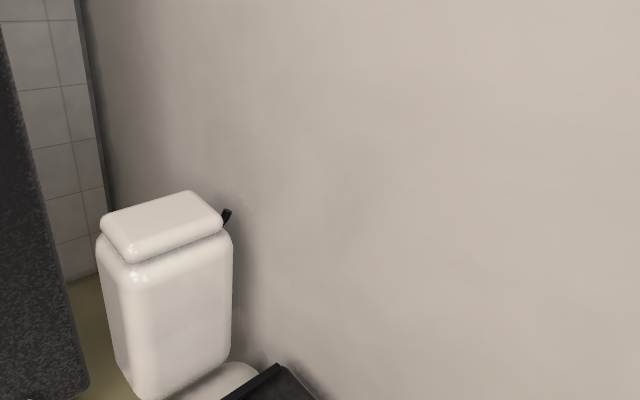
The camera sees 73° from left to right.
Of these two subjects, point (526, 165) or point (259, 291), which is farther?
point (259, 291)

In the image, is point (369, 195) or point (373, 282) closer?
point (369, 195)

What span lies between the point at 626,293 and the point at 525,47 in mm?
309

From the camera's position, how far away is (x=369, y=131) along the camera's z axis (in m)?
0.719

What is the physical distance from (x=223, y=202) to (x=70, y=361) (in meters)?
0.671

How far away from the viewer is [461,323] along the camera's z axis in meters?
0.694

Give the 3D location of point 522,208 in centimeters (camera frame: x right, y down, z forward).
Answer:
(26.3, 1.1, 56.5)

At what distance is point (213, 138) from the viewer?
1110mm

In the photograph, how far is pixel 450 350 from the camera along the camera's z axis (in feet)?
2.386

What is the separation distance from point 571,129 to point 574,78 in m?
0.056

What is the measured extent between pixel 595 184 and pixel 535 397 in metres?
0.336

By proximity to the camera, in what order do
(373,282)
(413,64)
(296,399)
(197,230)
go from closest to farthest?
(413,64)
(373,282)
(197,230)
(296,399)

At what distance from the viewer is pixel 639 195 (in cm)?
46.6

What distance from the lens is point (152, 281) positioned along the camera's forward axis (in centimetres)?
88.3

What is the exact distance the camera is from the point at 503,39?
0.521m

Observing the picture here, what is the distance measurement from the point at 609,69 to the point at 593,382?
39.2 centimetres

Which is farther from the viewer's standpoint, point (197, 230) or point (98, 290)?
point (98, 290)

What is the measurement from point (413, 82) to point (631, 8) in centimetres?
26.6

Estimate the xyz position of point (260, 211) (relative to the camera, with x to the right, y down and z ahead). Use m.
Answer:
(-0.143, 0.028, 1.045)

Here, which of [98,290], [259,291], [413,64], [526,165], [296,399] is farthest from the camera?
[98,290]

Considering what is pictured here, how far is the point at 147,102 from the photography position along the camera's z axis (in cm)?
135.0

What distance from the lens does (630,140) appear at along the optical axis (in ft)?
1.500

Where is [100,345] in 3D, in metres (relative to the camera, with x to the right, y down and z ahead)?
(-0.853, 0.566, 1.688)
